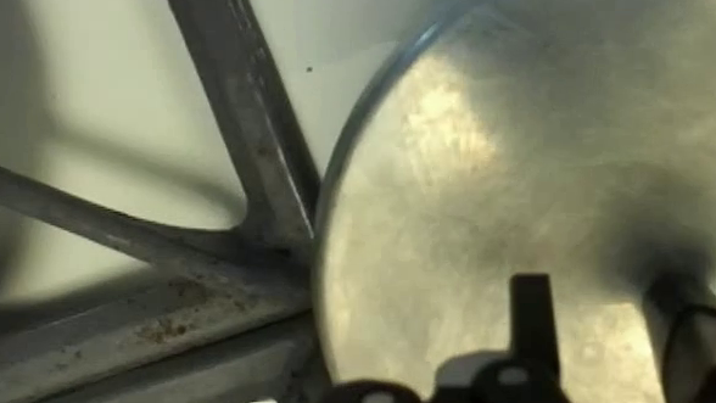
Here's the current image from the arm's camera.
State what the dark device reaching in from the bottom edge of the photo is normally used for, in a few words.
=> Gripping and holding objects
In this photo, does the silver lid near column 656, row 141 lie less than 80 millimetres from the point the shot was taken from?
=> No
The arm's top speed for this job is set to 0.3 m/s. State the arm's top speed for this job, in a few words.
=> 0.3 m/s
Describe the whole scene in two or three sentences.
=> A large, round, shiny metal object that looks like a lid or disc fills the right side of the view. On the left, worn grey metal bars with rusty brown spots meet beside its rim, with a pale surface behind them. Dark parts, probably belonging to the gripper, show along the bottom edge.
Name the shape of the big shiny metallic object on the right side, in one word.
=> Round
